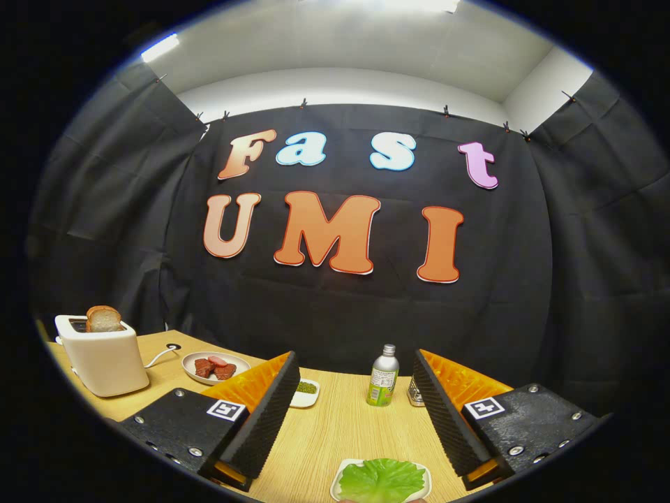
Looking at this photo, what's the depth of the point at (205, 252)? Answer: 98.4 centimetres.
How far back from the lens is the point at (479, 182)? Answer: 80.7 centimetres.
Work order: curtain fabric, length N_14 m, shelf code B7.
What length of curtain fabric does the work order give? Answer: N_14 m
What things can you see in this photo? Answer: A toaster with bread in it, a plate of reddish-brown food, a dish of something green, a bottle, a tray with a leafy green item, large letters on a black curtain, and two gripper jaws.
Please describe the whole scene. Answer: A gripper with black and orange jaws faces a light wooden table set with a white toaster, several dishes of food and a bottle. Behind the table hang black curtains with large colourful letters spelling "Fast UMI". The ceiling above is white with bright lights.
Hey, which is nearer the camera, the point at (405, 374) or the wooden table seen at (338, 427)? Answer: The wooden table seen at (338, 427).
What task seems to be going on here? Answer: Probably preparing food
